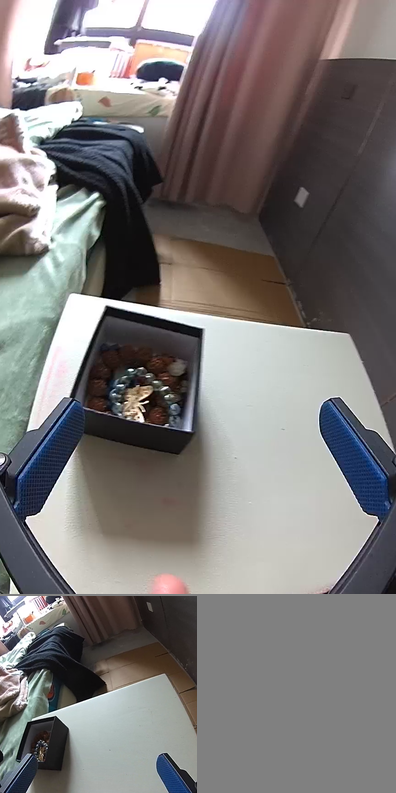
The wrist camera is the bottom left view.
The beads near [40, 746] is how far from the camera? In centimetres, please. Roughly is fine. That's 31 centimetres.
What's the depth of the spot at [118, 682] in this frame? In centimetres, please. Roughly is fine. Its depth is about 107 centimetres.
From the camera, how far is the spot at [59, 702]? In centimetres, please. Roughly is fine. I'd estimate 75 centimetres.
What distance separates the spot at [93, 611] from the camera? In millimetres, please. About 1334 millimetres.
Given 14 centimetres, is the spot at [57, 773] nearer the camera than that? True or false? False
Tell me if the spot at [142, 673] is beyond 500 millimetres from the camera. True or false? True
